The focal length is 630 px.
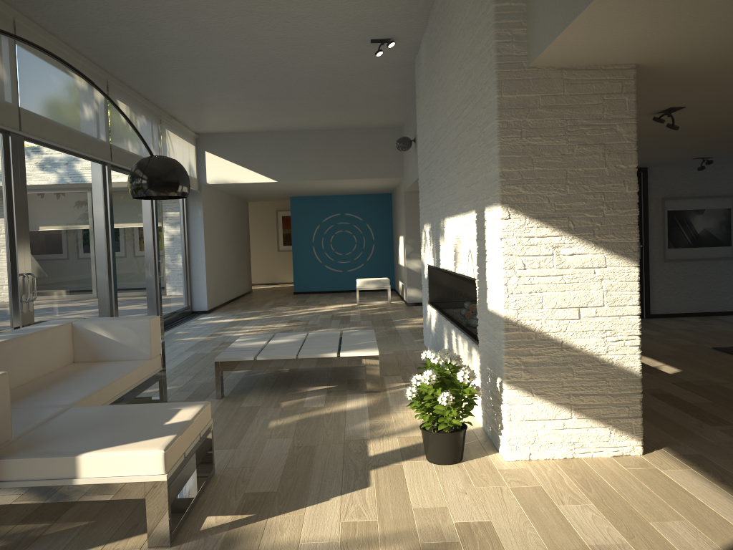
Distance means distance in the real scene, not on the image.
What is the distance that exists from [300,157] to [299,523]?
8729mm

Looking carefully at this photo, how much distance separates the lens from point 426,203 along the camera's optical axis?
20.4ft

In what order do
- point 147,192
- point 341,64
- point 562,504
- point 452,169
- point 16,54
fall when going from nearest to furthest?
point 562,504
point 147,192
point 452,169
point 16,54
point 341,64

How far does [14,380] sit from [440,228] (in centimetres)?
323

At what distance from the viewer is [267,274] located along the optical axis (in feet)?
59.4

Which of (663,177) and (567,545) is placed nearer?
(567,545)

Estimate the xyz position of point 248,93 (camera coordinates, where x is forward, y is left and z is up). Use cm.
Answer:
(801, 150, 219)

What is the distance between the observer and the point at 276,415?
13.8 feet

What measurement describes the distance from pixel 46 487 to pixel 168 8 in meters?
3.98

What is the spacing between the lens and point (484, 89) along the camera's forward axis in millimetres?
3351

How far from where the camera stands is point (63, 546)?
2435 mm

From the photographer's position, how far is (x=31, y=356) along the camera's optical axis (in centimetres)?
378

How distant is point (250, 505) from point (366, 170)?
8.49 metres

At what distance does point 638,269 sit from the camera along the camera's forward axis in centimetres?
316

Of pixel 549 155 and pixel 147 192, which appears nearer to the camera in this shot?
pixel 147 192

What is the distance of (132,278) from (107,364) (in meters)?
3.83

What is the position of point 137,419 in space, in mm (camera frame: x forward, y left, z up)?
(2840, 1027, -682)

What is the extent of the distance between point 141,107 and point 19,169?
317 centimetres

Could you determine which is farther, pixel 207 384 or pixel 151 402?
pixel 207 384

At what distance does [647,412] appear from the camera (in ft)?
13.0

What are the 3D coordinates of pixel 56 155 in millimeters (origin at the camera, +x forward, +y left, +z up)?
(5770, 2814, 1016)

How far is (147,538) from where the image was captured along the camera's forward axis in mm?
2391

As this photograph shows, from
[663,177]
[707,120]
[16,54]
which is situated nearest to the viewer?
[707,120]
